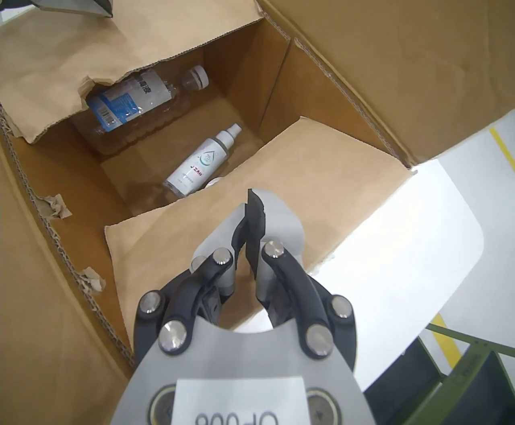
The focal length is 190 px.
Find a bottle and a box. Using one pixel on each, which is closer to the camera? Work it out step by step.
Bottle: pixel (202, 163), depth: about 25.4 cm
Box: pixel (408, 80), depth: about 12.4 cm
Compare the depths: 12.4 < 25.4
Answer: box
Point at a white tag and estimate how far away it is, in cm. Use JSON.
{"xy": [272, 400], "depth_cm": 4.9}
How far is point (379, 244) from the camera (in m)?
0.300
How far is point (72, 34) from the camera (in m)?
0.127
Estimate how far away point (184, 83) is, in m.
0.266
